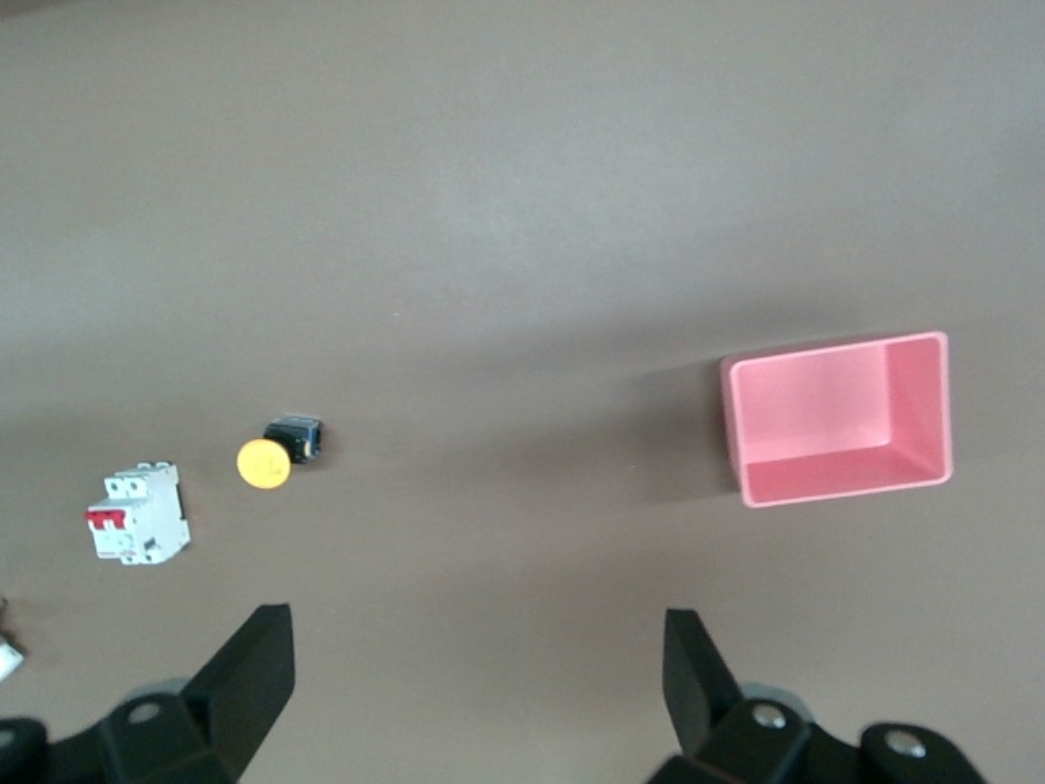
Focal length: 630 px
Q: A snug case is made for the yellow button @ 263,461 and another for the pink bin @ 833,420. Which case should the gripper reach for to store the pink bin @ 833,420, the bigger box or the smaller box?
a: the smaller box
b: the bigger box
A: b
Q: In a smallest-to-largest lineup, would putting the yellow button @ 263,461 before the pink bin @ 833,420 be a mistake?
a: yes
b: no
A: b
